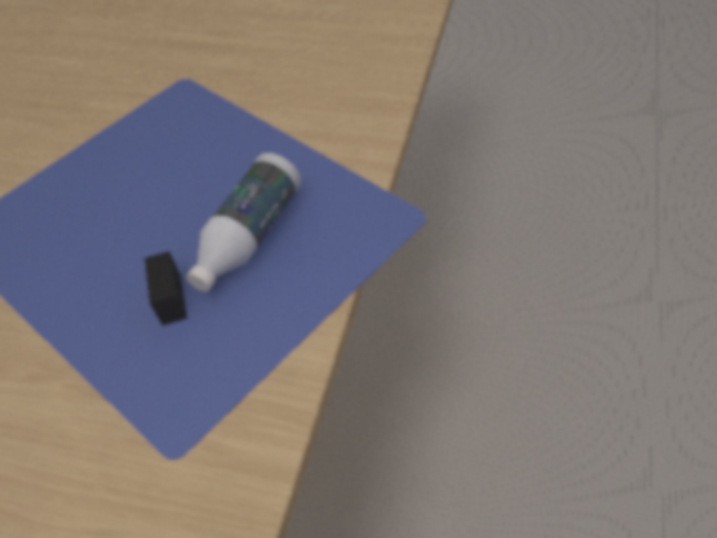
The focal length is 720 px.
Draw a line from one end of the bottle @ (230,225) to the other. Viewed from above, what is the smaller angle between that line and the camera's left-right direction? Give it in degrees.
65
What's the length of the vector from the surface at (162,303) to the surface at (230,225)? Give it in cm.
11.7
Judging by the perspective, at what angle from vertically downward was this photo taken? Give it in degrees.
38
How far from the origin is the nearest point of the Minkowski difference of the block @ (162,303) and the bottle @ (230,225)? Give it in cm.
1.2
